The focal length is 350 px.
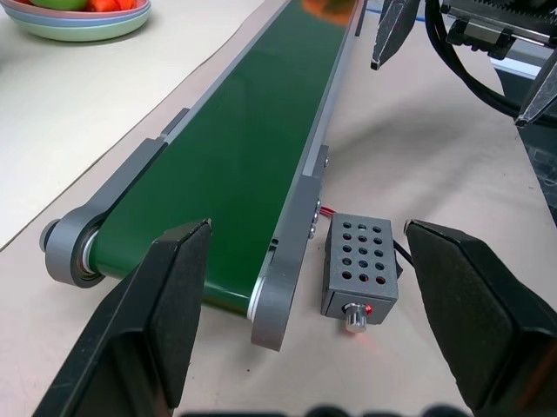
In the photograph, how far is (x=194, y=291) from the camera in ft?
0.282

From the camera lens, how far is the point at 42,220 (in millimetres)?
238

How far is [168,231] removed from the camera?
88 millimetres

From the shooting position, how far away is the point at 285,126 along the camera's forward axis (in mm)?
228

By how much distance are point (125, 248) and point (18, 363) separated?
0.296 feet

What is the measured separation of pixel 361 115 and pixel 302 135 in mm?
168

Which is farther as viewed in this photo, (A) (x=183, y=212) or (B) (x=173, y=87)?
(B) (x=173, y=87)

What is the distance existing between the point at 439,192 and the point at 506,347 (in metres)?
0.254

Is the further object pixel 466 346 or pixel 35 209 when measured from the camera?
pixel 35 209

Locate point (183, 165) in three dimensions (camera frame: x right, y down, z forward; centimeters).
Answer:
(-5.4, -2.5, 19.4)

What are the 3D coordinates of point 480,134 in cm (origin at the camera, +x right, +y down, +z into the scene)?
(21.6, -8.1, 36.2)

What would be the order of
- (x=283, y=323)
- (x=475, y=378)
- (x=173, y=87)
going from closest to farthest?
(x=475, y=378) → (x=283, y=323) → (x=173, y=87)

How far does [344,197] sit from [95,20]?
0.377 metres

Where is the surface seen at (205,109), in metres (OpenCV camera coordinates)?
(-0.050, -0.070, 0.236)

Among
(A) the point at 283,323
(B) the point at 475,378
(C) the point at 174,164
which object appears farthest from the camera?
(C) the point at 174,164

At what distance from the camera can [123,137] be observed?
30.8 centimetres

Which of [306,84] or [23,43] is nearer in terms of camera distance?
[306,84]

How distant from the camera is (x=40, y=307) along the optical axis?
7.59 inches

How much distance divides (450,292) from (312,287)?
0.475 ft

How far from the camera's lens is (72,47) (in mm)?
422

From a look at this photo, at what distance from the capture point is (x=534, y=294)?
66 millimetres

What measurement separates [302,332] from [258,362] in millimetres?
30

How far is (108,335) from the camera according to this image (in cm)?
5.7
